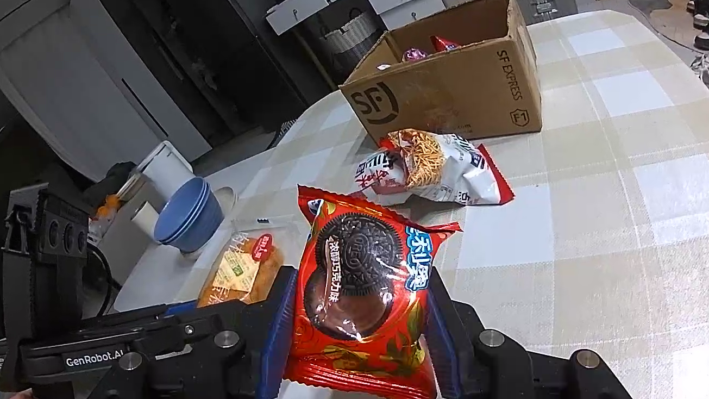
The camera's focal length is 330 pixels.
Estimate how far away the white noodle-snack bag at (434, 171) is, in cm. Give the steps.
True size ≈ 5.9 cm
Endpoints: (434, 133), (434, 200)
Apparent size = 200 − 133 = 67 px
Distance from the camera = focal length × true size ÷ apparent size = 330 × 5.9 ÷ 67 = 29.1 cm
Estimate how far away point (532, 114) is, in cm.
30.2
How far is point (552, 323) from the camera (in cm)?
18.0
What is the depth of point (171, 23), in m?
2.218
